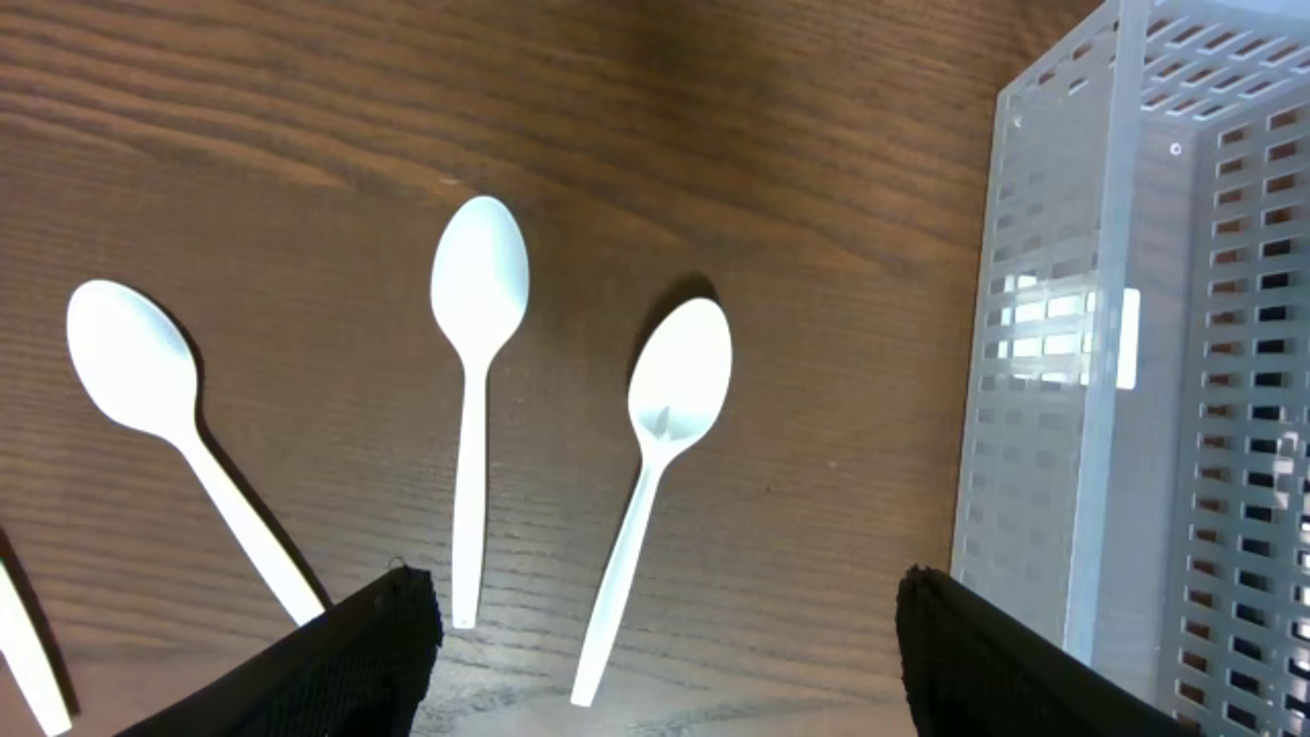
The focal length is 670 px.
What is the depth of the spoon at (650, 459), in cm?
26.8
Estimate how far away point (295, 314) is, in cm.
25.6
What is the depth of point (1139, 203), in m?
0.302
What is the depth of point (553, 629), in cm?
26.6
